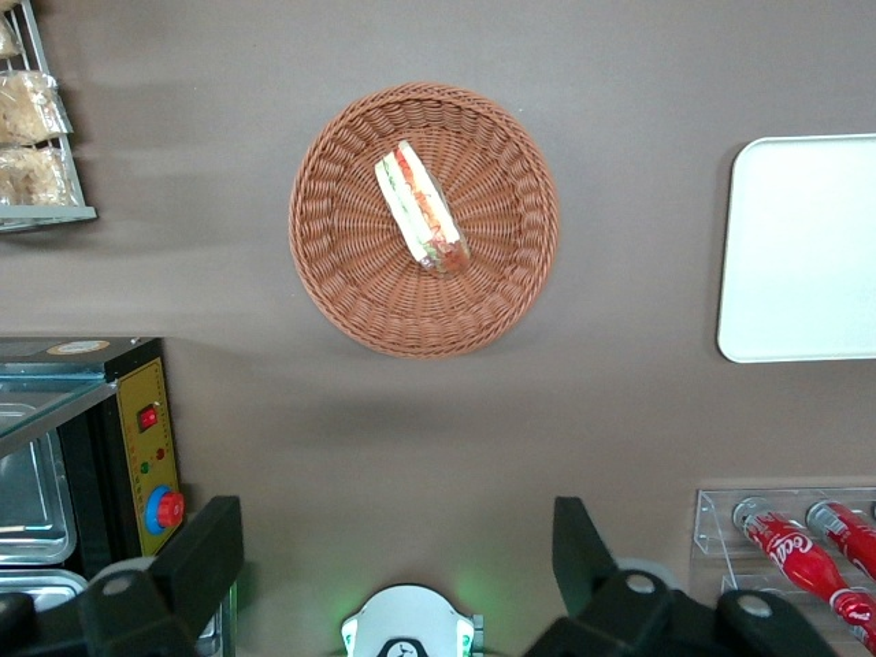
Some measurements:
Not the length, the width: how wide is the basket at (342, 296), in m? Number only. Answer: 0.290
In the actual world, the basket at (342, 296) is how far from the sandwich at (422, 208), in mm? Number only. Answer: 156
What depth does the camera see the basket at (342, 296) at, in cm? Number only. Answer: 61.9
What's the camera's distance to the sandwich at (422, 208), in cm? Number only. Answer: 52.6
